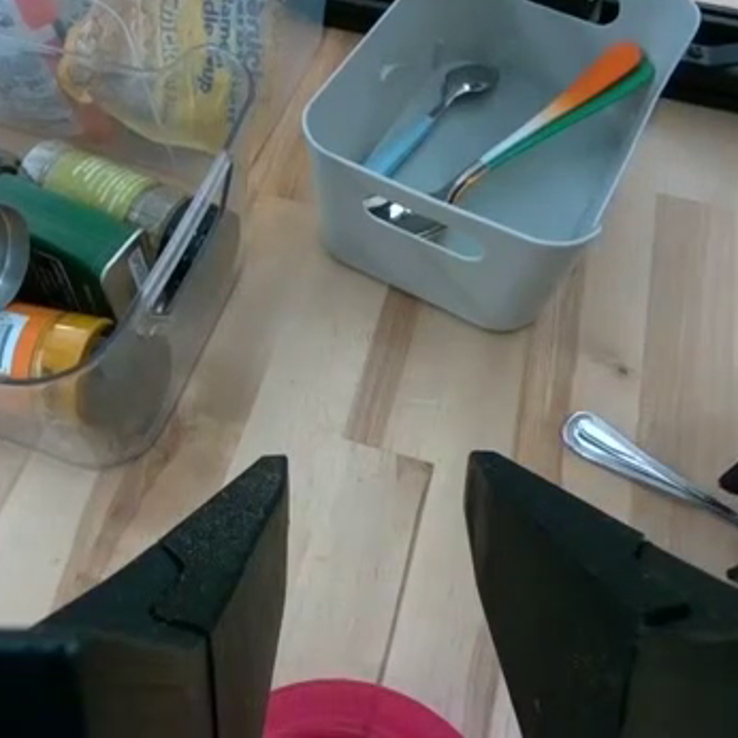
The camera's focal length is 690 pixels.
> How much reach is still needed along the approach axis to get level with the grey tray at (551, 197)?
29.6 centimetres.
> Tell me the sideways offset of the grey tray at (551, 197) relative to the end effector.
Right by 11.9 centimetres.
